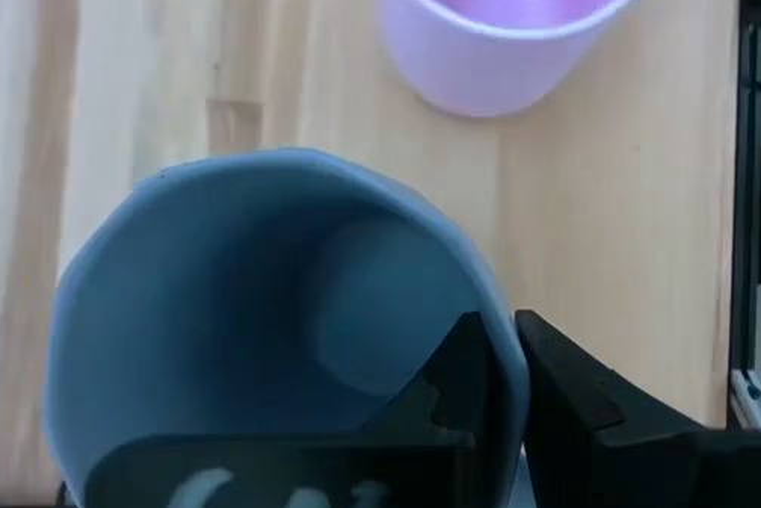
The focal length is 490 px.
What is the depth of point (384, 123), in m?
0.214
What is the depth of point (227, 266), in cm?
12.6
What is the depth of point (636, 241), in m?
0.223
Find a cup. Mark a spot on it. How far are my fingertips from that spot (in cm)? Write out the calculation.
Where the fingertips would meet: pixel (497, 335), depth ≈ 11.0 cm
Cup: pixel (274, 281), depth ≈ 14.3 cm
Forward = object depth - fingertip depth = 14.3 - 11.0 = 3.3 cm
Right of the fingertips ≈ -6.2 cm
Down from the fingertips ≈ -1.0 cm
Distance = √(forward² + right² + down²) = √(3.3² + (-6.2)² + (-1.0)²) = 7.1 cm
